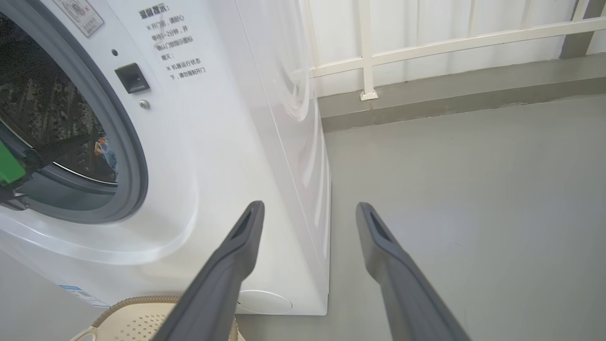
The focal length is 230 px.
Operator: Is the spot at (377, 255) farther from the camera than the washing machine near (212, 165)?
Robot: no
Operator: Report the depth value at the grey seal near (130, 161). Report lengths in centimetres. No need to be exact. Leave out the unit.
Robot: 23
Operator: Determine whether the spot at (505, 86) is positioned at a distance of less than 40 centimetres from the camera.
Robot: no
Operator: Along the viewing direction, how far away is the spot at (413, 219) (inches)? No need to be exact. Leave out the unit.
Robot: 19
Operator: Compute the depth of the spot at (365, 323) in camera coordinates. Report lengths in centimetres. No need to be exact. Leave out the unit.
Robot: 36
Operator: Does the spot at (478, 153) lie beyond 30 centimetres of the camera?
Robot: yes
